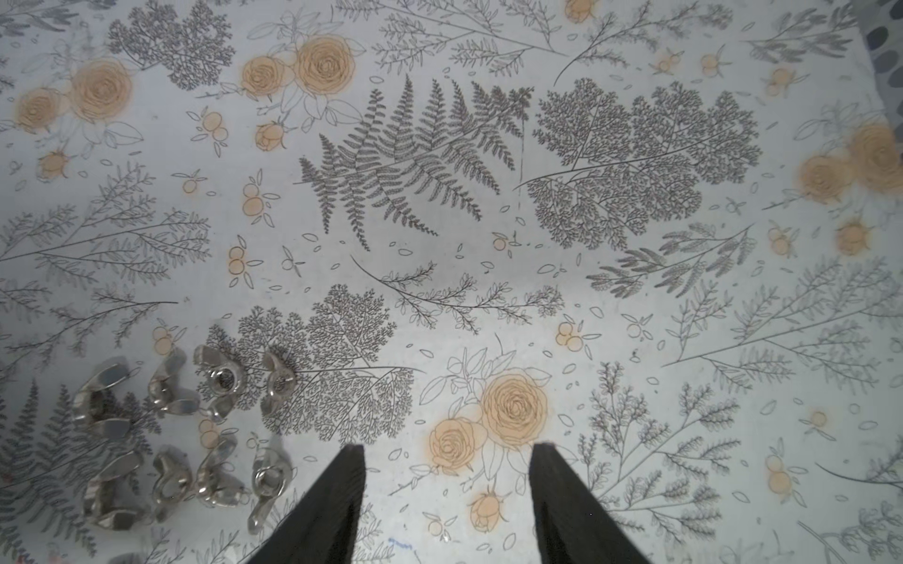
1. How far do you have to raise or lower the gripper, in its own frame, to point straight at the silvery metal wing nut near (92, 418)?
5.1 cm down
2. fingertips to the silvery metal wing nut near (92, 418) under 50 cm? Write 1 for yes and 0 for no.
1
